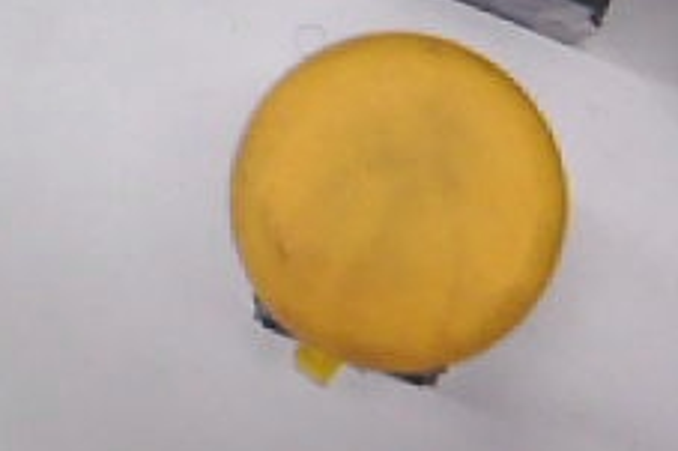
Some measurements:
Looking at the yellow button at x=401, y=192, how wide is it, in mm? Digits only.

37

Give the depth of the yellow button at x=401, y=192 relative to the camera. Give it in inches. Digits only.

6.4

